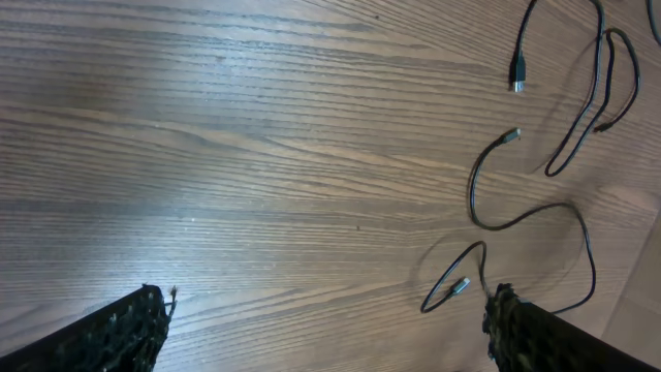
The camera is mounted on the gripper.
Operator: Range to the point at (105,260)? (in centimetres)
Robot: 28.6 cm
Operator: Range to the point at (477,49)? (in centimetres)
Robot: 37.9 cm
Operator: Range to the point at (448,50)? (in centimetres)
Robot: 36.4 cm
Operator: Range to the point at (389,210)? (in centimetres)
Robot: 39.7 cm
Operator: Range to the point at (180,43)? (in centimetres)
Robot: 26.1 cm
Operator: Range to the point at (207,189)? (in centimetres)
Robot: 30.3 cm
